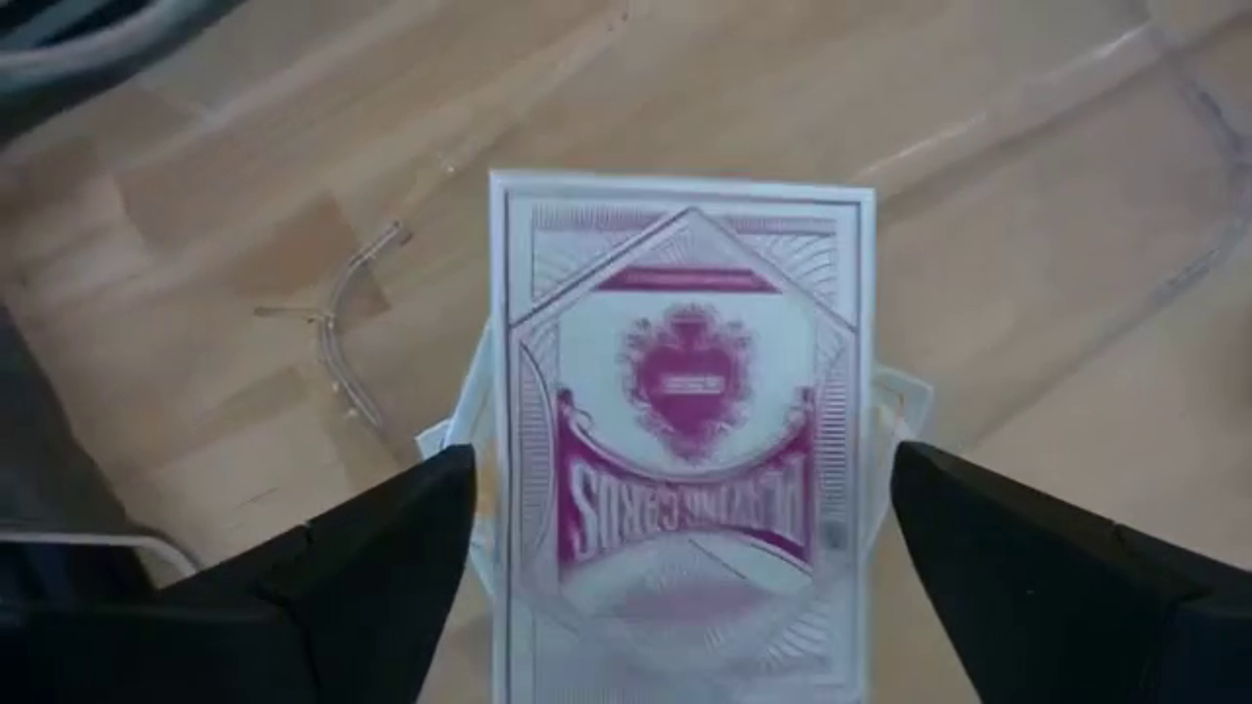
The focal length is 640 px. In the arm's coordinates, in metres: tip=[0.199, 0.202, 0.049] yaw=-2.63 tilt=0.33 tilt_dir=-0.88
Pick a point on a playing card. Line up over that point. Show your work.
Playing card: at (675, 419)
Where the gripper would land: (689, 468)
Error right in the image ≈ -0.002 m
Error up in the image ≈ 0.009 m
Image right, in the arm's axes = (cos(yaw), sin(yaw)) = (cos(-2.63), sin(-2.63)) = (-0.872, -0.490)
Image up, in the arm's axes = (-sin(yaw), cos(yaw)) = (0.490, -0.872)
Move = error right × image right + error up × image up = -0.002 × (-0.872, -0.490) + 0.009 × (0.490, -0.872) = (0.006, -0.007) m
New position = tip + move = (0.199, 0.202) + (0.006, -0.007) = (0.205, 0.195) m
Length of the move = √(0.006² + (-0.007)²) = 0.009 m
Already lined up (within 0.02 m)? 0.009 < 0.02, so yes
